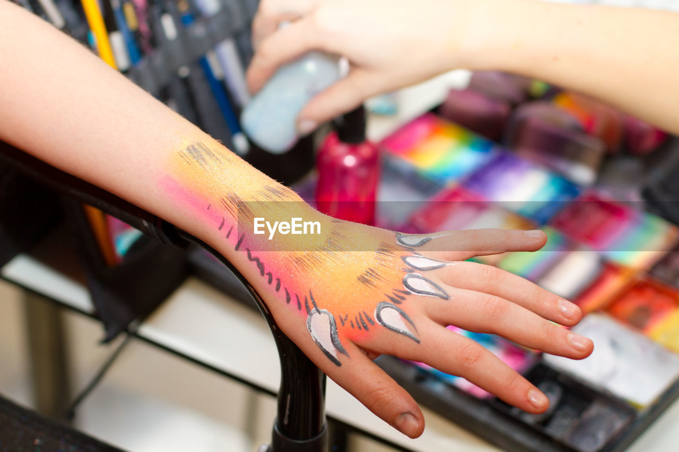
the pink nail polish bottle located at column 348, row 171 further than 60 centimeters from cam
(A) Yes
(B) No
(B) No
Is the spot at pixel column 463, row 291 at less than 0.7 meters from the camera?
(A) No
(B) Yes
(B) Yes
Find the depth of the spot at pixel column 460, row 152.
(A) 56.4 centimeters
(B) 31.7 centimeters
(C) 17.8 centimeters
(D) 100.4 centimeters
(A) 56.4 centimeters
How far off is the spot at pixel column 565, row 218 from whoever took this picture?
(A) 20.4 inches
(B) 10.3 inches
(A) 20.4 inches
